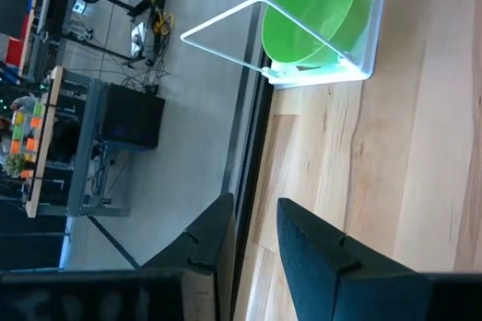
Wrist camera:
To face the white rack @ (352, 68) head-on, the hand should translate 116 mm right and 37 mm up.
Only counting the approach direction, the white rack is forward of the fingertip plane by 224 mm.
